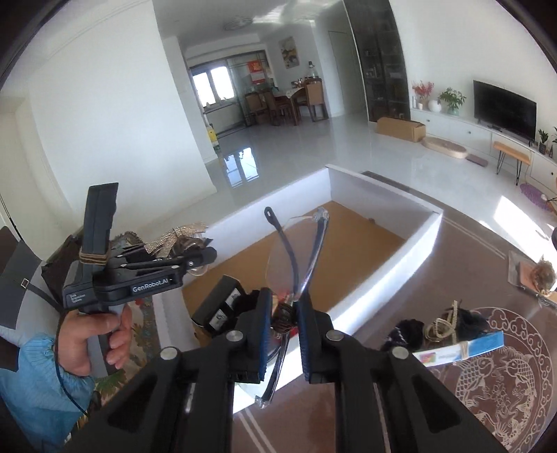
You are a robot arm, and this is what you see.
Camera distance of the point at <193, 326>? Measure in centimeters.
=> ~35.7 centimeters
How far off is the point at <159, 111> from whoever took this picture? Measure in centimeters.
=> ~135.1 centimeters
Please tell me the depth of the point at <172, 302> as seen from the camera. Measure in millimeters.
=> ~347 millimeters
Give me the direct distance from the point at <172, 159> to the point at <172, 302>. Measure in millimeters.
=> ~1725 millimeters
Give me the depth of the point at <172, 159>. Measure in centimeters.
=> ~164.1 centimeters
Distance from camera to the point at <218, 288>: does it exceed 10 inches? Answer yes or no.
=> yes
